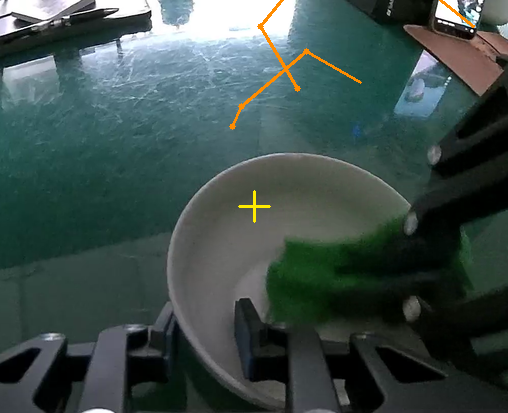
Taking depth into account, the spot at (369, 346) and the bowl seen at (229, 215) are 9.2 cm apart.
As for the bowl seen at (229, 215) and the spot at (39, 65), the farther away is the spot at (39, 65).
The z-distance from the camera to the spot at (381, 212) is 16.9 cm.
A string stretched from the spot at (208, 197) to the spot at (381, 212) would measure 8.0 cm.
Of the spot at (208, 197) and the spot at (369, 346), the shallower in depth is the spot at (369, 346).
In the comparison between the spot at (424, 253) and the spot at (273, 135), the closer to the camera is the spot at (424, 253).
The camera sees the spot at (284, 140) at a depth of 26.7 cm.
